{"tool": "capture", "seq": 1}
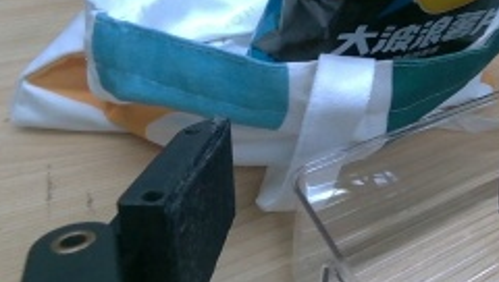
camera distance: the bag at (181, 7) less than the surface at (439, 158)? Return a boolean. false
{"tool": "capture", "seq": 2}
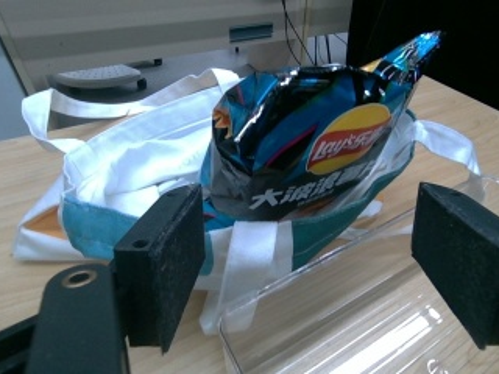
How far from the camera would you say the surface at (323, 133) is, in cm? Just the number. 18.1
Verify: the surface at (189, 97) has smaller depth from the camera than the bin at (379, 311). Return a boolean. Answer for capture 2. false
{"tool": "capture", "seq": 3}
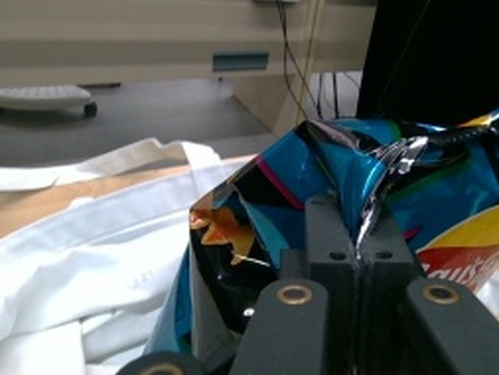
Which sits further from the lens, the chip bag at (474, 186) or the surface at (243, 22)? surface at (243, 22)
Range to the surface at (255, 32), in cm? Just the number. 145.1
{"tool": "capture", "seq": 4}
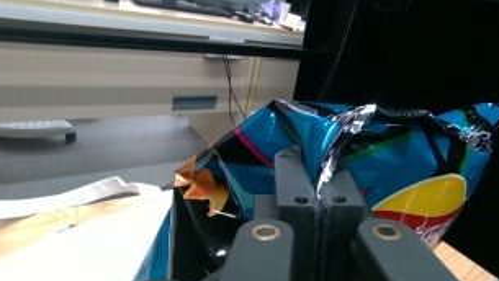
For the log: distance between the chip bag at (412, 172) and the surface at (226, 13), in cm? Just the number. 163.2
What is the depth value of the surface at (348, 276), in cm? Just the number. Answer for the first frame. 15.2
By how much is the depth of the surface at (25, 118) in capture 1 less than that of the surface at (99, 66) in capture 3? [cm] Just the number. 102.6
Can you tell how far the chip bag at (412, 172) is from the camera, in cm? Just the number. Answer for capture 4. 12.0
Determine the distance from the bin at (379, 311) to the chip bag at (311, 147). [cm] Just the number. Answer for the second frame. 16.0
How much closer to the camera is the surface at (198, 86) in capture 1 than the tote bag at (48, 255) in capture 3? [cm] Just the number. 9.4
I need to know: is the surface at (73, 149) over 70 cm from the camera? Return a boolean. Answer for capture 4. true
